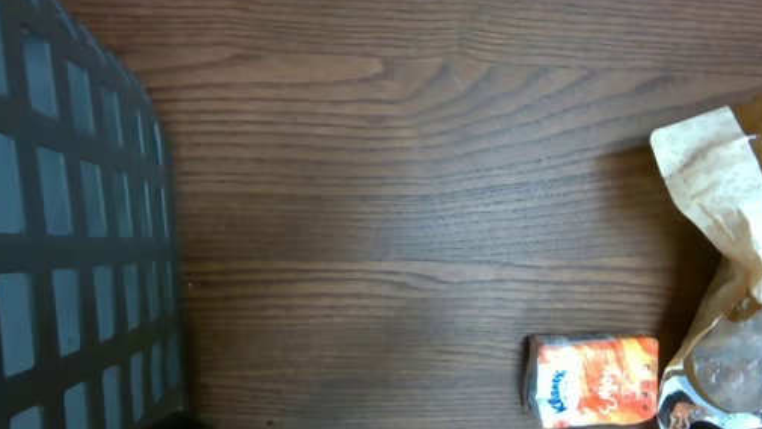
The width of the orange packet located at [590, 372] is 5 cm.
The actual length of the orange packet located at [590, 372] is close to 8 cm.
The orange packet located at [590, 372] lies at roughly 29 cm from the camera.
